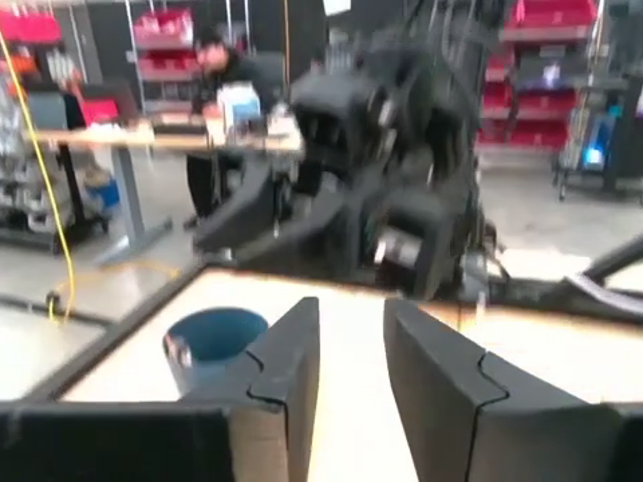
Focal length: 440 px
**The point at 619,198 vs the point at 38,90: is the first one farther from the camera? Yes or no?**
Yes.

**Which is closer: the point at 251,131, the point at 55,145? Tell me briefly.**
Pretty sure it's the point at 251,131.

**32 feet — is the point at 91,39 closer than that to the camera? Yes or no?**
Yes.

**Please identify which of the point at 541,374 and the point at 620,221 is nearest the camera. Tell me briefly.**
The point at 541,374 is nearer.

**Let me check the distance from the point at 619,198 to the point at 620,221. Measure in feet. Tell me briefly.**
approx 1.7 feet

